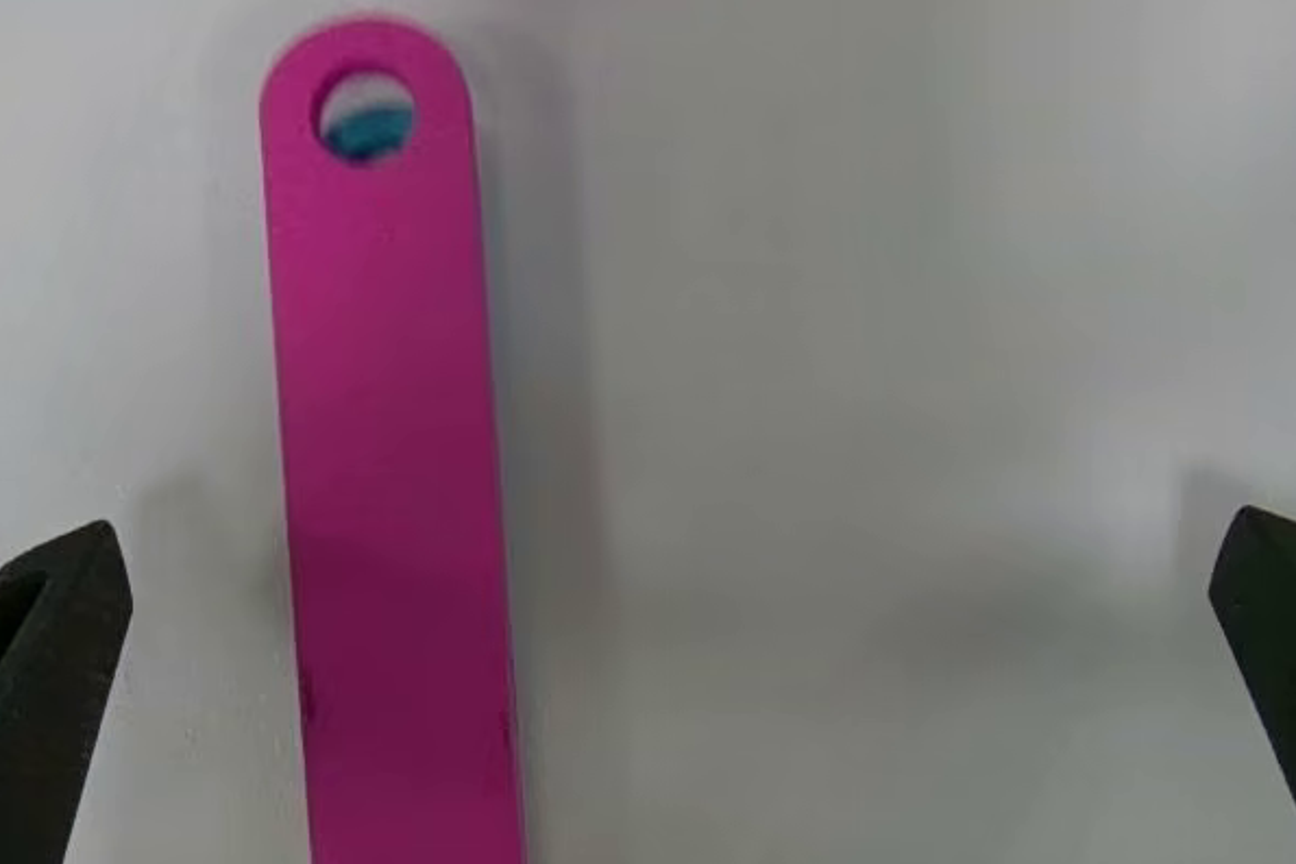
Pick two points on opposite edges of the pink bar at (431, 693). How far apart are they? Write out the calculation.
Real span ~ 1.9 cm
Edge pixels: (301, 703), (514, 688)
Apparent span = sqrt((514 - 301)**2 + (703 - 688)**2) = 214 px
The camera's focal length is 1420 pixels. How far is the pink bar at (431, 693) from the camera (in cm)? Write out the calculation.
Distance = focal length * real span / apparent span = 1420 * 1.9 / 214 = 12.6 cm
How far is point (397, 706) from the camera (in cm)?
12.7
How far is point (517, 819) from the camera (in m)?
0.126
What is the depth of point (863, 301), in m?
0.138
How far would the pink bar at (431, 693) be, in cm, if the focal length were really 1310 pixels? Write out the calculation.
Distance = focal length * real span / apparent span = 1310 * 1.9 / 214 = 11.6 cm
